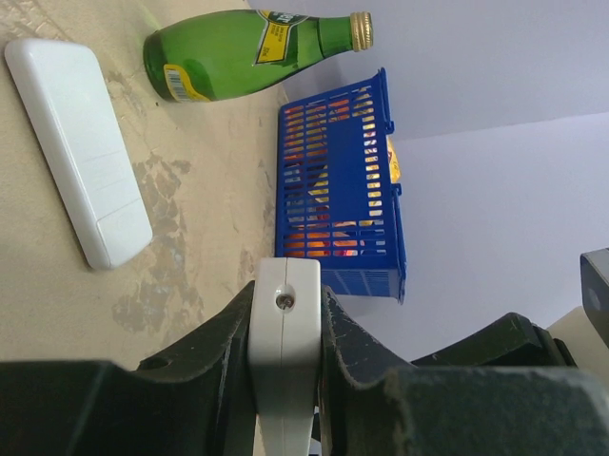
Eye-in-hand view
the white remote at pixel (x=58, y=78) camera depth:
7.8 in
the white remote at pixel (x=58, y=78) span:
5.1 in
